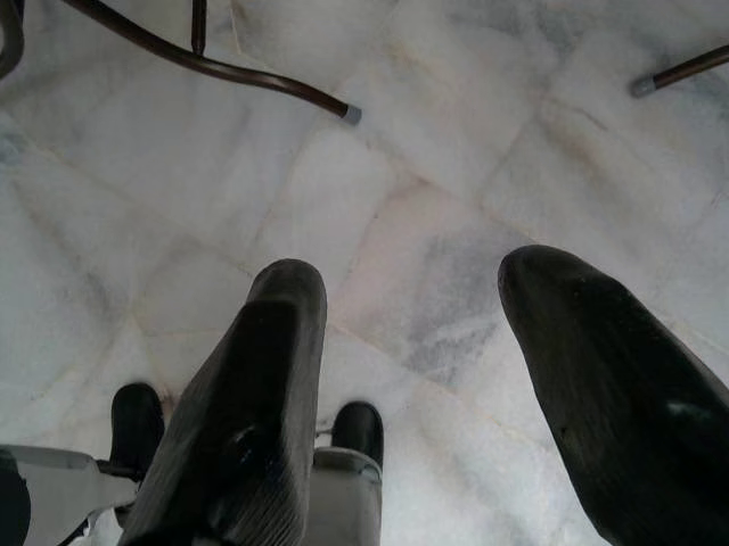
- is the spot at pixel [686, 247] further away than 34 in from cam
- no
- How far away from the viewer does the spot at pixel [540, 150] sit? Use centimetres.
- 68.2 cm
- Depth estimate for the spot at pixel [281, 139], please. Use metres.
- 0.706 m
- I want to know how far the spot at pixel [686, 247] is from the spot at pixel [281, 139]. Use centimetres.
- 61.2 cm
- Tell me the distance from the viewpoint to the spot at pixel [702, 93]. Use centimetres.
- 68.0 cm
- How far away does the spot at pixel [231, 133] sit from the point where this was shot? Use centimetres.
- 71.3 cm
